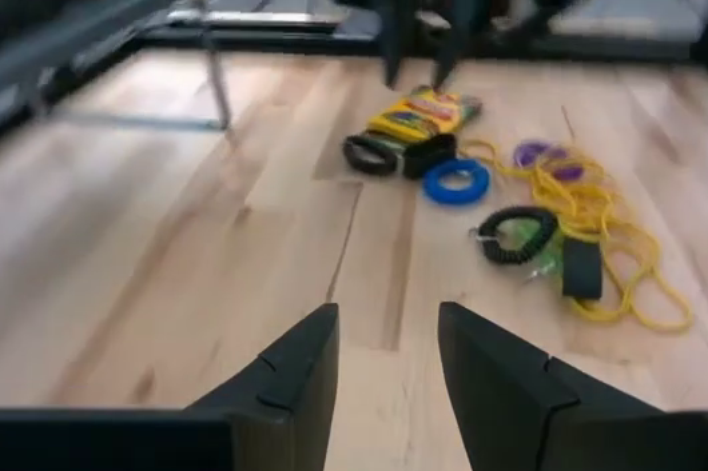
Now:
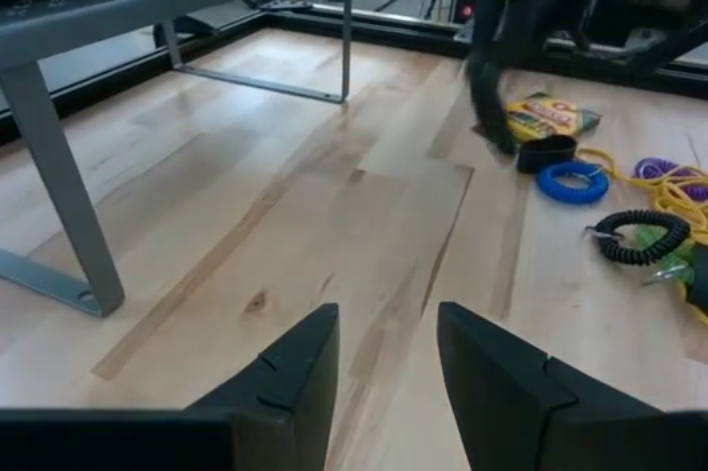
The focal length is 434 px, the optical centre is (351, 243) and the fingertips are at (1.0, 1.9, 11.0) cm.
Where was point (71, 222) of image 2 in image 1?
out of view
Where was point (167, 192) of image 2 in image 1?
[43, 269]
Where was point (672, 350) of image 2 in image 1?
[553, 345]
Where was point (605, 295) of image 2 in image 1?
[491, 301]
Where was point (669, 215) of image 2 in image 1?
[540, 208]
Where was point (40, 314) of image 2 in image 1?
out of view
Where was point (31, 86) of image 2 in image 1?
out of view
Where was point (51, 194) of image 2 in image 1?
out of view
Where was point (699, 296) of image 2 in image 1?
[571, 287]
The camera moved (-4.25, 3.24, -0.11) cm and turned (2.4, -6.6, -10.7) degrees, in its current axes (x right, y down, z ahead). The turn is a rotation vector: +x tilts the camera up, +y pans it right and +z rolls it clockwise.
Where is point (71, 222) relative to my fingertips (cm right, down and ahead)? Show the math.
Same point in image 1: out of view, so can't triangulate
Depth ≈ 18.1 cm
Right of the camera = (x − centre x) × depth / focal length = (71 − 351) × 18.1 / 434 = -11.7 cm
Down from the camera = (y − centre y) × depth / focal length = (222 − 243) × 18.1 / 434 = -0.9 cm
From the fingertips = (right, down, depth) − fingertips = (-11.7, -0.9, 18.1) − (1.0, 1.9, 11.0) = (-12.7, -2.8, 7.1) cm
Would the fingertips close on that exact spot? no
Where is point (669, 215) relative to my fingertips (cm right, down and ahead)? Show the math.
Same point in image 1: (540, 208)
Lens distortion: small
With the camera's turn undone = (540, 208) rotated by (-2.4, 6.6, 10.7) degrees = (604, 267)
Parallax in x = 604 − 669 = -65 px
Pixels from centre = 604 − 351 = 253 px
Depth = (focal length × move right − pixels from centre × move ahead) / parallax = (434 × (-4.25) − 253 × (-0.11)) / (-65) = (-1844.5 − (-27.83)) / (-65) = -1816.67 / (-65) = 27.9 cm
Right of the camera ≈ 20.8 cm
Down from the camera ≈ -1.8 cm
From the fingertips = (right, down, depth) − fingertips = (20.8, -1.8, 27.9) − (1.0, 1.9, 11.0) = (19.8, -3.7, 16.9) cm
Would the fingertips close on that exact spot? no
